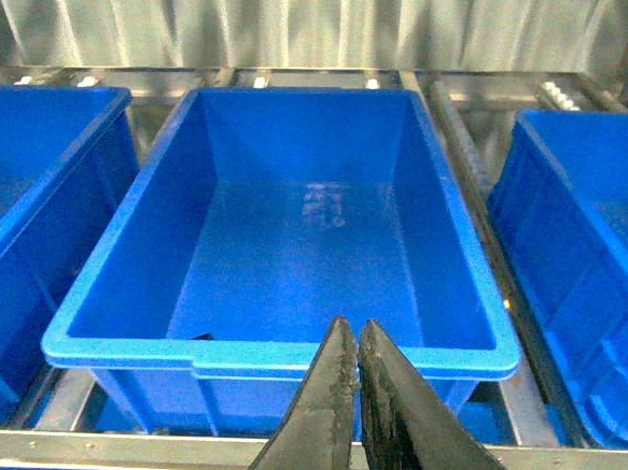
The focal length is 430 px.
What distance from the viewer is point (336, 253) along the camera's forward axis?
2.053 ft

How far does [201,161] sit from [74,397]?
0.390 metres

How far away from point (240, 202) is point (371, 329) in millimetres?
648

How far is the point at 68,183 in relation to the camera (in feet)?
1.679

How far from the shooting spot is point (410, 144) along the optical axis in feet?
2.119

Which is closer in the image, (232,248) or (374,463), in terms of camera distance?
(374,463)

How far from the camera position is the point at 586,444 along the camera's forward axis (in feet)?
1.291

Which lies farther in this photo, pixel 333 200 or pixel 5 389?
pixel 333 200

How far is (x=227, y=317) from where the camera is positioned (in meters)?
0.530

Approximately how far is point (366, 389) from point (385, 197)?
2.199 ft

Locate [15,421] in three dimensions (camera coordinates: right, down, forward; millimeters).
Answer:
(-291, 182, 413)

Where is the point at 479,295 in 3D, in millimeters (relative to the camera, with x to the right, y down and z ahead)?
(136, 50, 352)

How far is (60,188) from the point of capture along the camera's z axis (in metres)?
0.495

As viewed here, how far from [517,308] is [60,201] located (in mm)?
556

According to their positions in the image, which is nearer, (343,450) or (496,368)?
(343,450)

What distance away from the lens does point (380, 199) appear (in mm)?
733

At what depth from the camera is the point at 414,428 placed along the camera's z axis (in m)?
0.067

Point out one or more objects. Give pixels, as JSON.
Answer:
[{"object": "deep blue crate", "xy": [283, 354]}]
